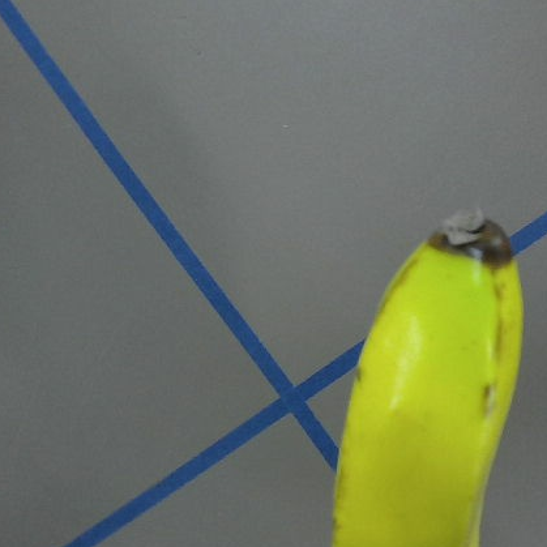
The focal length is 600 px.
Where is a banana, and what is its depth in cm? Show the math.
Pixel: (440, 358)
Opposite edges: (354, 385), (505, 416)
Apparent span = sqrt((505 - 354)^2 + (416 - 385)^2) = 154 px
True span: about 3.3 cm
Depth = focal length * true span / apparent span = 600 * 3.3 / 154 = 12.9 cm
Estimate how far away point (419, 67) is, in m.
0.325
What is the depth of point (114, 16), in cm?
33.4
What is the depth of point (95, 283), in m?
0.344
